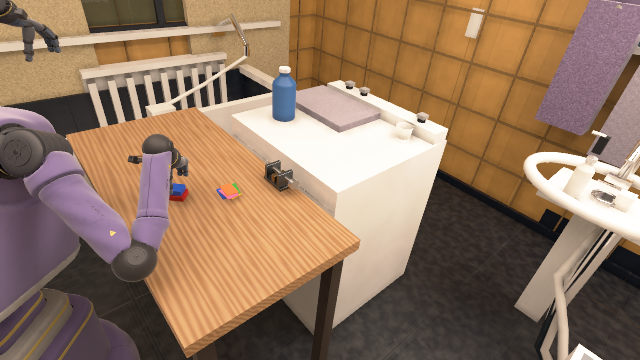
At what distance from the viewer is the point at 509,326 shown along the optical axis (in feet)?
5.724

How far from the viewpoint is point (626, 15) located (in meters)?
1.530

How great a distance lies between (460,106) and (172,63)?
2.085 metres

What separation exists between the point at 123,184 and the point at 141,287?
0.846 metres

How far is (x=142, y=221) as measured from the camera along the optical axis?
0.788 m

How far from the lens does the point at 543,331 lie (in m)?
1.460

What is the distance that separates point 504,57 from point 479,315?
1.543 meters

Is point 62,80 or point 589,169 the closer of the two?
point 589,169

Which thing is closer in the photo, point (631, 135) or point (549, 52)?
point (631, 135)

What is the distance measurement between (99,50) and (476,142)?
2.645m

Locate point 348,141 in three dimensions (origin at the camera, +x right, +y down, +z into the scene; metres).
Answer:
(0.115, -0.155, 1.408)

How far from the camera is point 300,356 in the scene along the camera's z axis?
1.538 m

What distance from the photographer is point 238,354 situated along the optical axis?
4.998 ft

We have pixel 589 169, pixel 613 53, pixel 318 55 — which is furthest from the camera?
pixel 318 55

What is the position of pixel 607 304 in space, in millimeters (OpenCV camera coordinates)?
(1566, 678, 1906)

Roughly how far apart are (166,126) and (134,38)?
1208 mm

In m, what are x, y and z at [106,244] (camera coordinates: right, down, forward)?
(-0.449, 0.136, 0.736)

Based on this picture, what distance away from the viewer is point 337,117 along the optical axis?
4.970 ft

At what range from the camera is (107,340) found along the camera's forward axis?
1277mm

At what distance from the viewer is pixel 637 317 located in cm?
185.1

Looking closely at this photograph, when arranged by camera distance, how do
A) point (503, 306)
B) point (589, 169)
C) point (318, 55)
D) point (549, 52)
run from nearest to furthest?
point (589, 169), point (503, 306), point (549, 52), point (318, 55)

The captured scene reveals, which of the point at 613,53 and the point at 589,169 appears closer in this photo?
the point at 589,169

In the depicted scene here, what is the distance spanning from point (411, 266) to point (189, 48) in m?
2.216
